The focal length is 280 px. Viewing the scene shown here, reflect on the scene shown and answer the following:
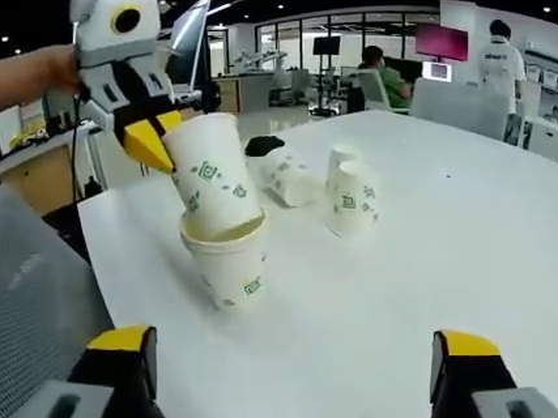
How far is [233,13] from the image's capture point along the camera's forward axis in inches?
190.01

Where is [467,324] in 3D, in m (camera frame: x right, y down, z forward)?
(0.181, 0.116, 0.205)

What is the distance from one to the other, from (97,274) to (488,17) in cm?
555.2

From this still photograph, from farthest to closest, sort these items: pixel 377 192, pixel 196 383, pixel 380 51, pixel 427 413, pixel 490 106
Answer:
pixel 380 51
pixel 490 106
pixel 377 192
pixel 196 383
pixel 427 413

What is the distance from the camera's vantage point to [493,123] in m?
0.797

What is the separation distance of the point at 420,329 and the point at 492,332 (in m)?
0.081

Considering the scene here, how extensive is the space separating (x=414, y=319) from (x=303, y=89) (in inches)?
215.25

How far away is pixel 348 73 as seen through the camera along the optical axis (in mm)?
4600

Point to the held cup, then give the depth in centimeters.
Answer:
(211, 175), 18.9 centimeters

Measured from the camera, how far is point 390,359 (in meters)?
0.192

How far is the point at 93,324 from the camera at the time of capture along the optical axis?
0.770 feet

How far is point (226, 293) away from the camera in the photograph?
0.233 metres

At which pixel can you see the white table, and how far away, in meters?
(396, 308), 0.239 meters

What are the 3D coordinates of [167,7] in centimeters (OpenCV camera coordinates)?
(-213.5, -371.8, 378.7)

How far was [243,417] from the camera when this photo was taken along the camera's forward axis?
0.158m

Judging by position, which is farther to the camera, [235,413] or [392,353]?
[392,353]

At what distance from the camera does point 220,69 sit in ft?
17.609

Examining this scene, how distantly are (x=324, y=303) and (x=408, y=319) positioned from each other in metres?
0.084

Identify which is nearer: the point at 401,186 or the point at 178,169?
the point at 178,169
